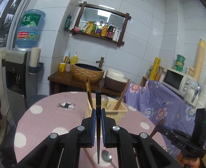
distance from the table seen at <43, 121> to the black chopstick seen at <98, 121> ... 13.3 inches
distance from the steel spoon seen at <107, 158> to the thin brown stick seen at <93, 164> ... 2.1 inches
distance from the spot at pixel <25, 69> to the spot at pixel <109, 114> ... 30.3 inches
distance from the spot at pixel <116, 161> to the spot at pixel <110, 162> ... 1.1 inches
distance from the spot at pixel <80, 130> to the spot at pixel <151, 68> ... 62.5 inches
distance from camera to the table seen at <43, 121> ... 11.8 inches
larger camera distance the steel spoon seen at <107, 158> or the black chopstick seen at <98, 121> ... the steel spoon
